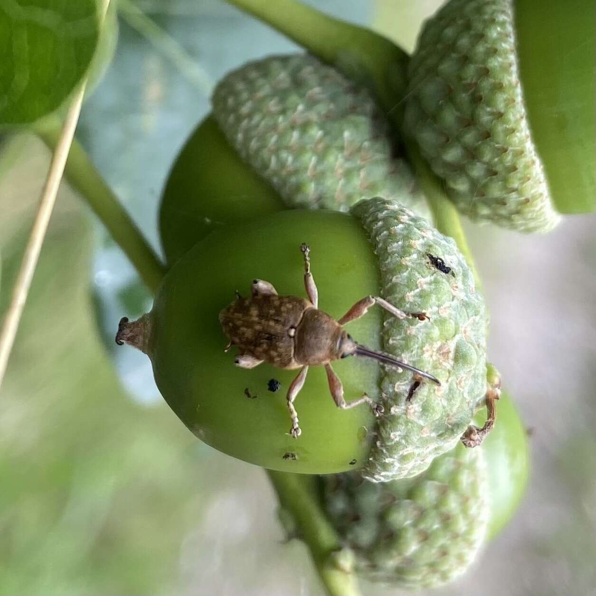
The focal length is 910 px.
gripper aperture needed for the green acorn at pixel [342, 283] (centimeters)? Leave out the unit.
1.7

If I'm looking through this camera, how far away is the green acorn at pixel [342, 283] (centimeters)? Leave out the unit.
5.7

